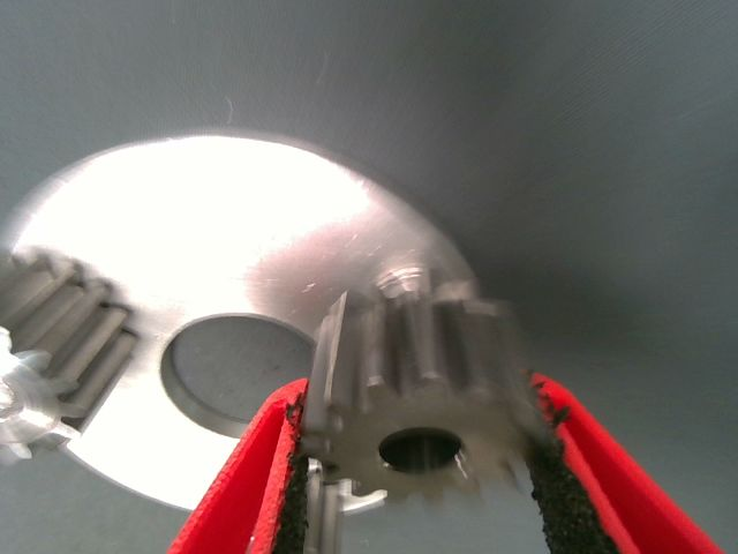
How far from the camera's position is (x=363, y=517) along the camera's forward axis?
17.2 cm

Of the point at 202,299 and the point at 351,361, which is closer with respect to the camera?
the point at 351,361

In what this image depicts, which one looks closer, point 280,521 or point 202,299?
point 280,521

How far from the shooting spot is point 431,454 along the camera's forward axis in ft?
0.26

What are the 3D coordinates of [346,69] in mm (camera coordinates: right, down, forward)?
(-6, -41, 91)

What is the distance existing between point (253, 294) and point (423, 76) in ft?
0.21

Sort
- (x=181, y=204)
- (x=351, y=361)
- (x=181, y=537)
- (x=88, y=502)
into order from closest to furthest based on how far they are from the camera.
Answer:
1. (x=181, y=537)
2. (x=351, y=361)
3. (x=181, y=204)
4. (x=88, y=502)

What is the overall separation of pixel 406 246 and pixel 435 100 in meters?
0.03

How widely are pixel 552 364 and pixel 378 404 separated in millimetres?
80

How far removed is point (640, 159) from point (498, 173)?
3.3cm

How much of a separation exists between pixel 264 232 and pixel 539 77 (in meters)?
0.07

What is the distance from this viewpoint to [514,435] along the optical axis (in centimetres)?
7.4

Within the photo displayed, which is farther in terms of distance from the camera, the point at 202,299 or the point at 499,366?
the point at 202,299

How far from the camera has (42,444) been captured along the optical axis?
0.10 metres

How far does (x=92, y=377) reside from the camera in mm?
105

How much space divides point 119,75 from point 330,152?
46 mm

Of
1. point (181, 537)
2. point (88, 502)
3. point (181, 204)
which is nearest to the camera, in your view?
point (181, 537)

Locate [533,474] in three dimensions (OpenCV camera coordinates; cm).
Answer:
(2.8, 3.6, 7.8)

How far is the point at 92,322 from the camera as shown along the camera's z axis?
0.352 ft

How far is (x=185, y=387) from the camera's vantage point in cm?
13.5

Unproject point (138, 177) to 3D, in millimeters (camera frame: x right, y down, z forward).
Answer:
(-53, -21, 98)

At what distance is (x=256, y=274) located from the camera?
0.354 feet

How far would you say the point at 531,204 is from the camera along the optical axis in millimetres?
106
